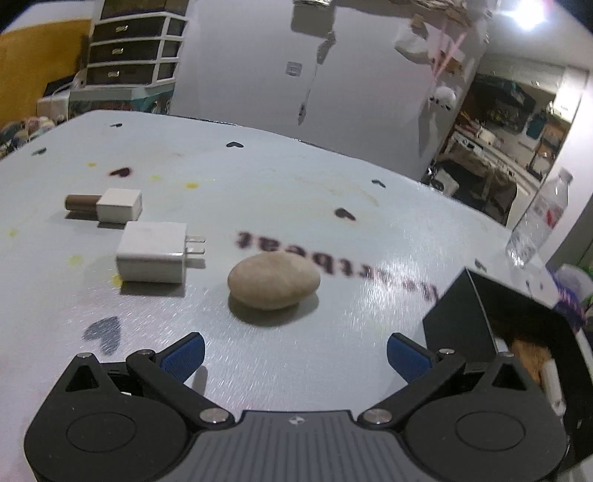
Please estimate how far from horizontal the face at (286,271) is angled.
12 degrees
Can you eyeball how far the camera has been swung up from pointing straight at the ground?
54 degrees
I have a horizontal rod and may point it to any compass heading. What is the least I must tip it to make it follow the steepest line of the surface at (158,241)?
0 degrees
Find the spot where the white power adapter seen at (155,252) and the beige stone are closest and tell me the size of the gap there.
2.2 cm
